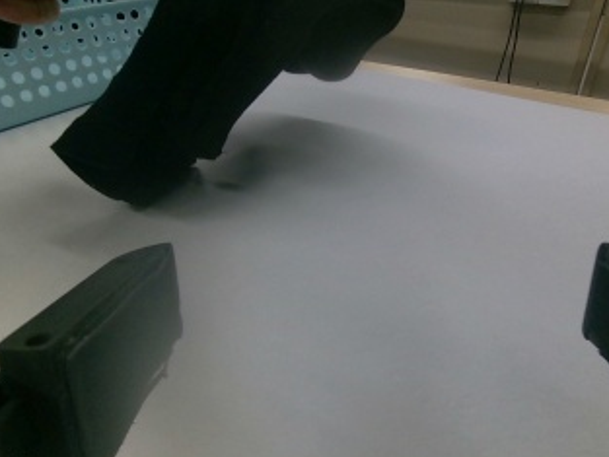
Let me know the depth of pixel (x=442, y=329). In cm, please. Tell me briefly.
In camera coordinates, pixel (x=442, y=329) has a depth of 17.4 centimetres.

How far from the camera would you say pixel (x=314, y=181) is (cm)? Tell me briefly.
Relative to the camera, pixel (x=314, y=181) sits at a depth of 28.0 centimetres.

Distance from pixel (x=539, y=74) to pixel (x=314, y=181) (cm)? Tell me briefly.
The vector from pixel (x=314, y=181) to pixel (x=539, y=74) has a length of 132.4 centimetres.

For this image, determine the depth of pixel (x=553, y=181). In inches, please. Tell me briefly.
The distance between the lens and pixel (x=553, y=181) is 10.3 inches.

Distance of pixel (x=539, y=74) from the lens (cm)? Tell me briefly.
Seen from the camera, pixel (x=539, y=74) lies at a depth of 127.8 centimetres.

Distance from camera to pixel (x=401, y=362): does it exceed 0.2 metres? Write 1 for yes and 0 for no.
0

